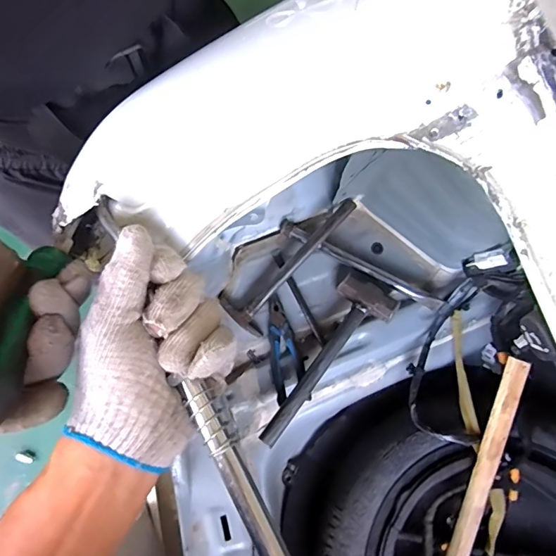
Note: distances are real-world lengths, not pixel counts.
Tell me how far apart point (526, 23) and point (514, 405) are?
1.994 feet

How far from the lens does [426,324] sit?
798 millimetres

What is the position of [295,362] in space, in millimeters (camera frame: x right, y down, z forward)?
(31, 145, 768)

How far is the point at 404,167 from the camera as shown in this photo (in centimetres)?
73.8

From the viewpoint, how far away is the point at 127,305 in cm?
26.5

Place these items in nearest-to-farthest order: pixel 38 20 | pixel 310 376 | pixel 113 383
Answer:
pixel 113 383 < pixel 38 20 < pixel 310 376

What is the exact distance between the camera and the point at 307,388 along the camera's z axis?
2.363ft

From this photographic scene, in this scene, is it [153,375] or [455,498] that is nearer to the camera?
[153,375]

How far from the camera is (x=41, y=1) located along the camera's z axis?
269mm

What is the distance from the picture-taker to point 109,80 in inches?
13.90

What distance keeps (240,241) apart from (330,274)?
178mm

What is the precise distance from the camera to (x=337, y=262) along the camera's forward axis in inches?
32.58

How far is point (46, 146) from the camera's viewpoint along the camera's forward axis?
413mm

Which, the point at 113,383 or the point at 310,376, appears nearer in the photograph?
the point at 113,383

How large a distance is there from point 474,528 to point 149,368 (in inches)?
26.36

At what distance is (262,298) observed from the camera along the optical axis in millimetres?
794

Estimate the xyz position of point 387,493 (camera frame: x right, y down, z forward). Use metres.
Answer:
(0.176, 0.347, 0.722)

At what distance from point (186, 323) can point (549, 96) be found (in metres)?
0.245

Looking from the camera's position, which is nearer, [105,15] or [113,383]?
[113,383]

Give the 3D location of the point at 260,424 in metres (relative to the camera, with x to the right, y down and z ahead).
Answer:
(-0.031, 0.249, 0.763)

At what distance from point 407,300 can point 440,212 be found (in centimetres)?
16.5

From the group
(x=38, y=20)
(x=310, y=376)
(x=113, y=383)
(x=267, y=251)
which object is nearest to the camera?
(x=113, y=383)

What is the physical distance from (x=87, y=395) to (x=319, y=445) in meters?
0.646
